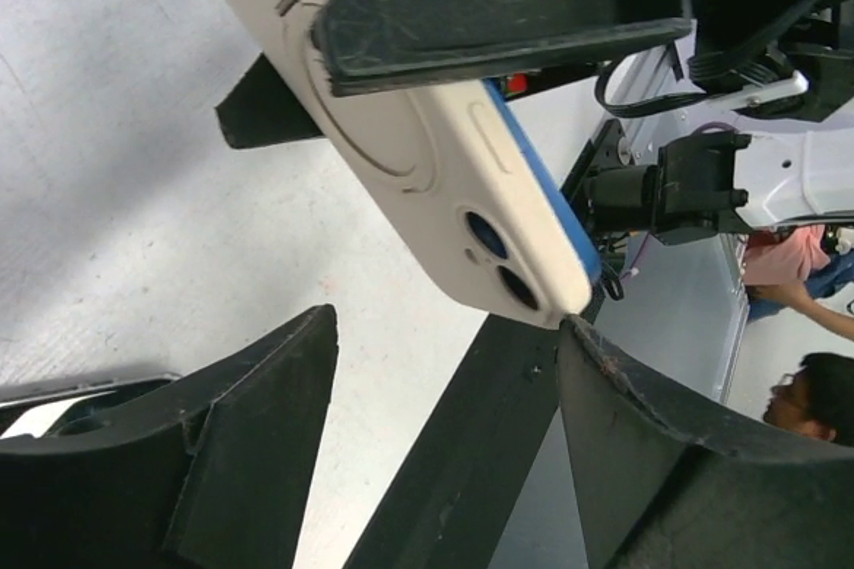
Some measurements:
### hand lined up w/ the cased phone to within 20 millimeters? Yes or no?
no

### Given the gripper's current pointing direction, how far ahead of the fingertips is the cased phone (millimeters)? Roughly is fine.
18

